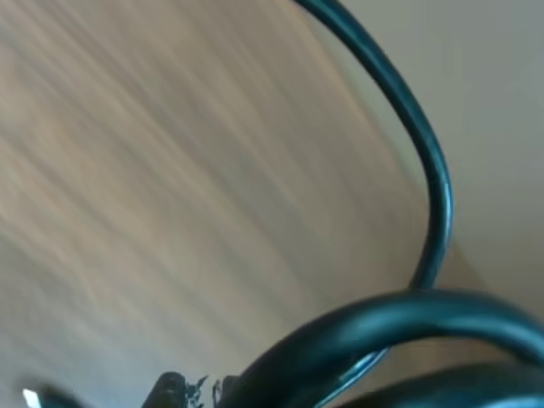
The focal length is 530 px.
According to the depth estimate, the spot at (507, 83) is 570 mm from the camera.
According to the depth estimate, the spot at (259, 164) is 527 mm from the camera.
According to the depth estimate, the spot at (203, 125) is 477 mm from the camera.
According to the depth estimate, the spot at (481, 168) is 676 mm from the camera.
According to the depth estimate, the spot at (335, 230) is 607 mm from the camera.
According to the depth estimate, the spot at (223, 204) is 489 mm from the camera.
